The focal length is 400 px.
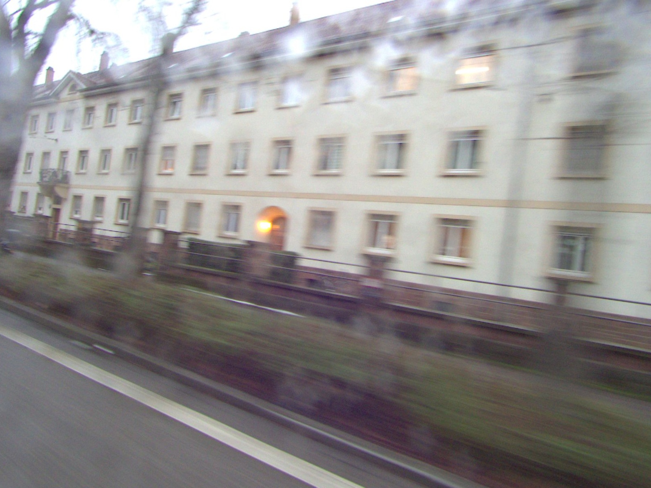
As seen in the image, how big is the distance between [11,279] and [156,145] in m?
3.98

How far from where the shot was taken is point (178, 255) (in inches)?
504

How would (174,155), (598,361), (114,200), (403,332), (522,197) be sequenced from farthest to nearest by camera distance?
1. (114,200)
2. (174,155)
3. (522,197)
4. (403,332)
5. (598,361)

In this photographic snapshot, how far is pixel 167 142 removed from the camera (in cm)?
2278

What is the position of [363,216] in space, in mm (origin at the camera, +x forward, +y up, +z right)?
(15907, 1053, 1492)

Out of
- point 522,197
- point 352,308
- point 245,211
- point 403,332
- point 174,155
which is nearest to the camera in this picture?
point 403,332

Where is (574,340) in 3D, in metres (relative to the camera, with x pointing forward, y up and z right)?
(3.44, -0.80, 2.13)

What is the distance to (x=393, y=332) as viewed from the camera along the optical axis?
8.41 metres

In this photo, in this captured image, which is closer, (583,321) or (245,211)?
(583,321)

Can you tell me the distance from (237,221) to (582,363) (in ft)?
57.6

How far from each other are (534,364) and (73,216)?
29773mm

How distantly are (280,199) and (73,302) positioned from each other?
12.3 m

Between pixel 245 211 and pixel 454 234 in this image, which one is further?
pixel 245 211

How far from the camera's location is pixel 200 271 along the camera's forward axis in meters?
11.6

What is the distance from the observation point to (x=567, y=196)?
40.6 ft

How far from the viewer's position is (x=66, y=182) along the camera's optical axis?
28219 mm

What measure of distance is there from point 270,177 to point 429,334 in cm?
1241

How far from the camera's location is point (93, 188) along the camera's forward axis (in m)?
26.4

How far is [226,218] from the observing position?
66.0 ft

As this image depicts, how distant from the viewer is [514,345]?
7.24 metres

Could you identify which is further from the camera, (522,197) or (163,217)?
(163,217)

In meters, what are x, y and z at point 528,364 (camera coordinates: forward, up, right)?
(7.06, -2.05, 3.58)

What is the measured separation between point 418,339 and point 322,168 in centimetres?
1064
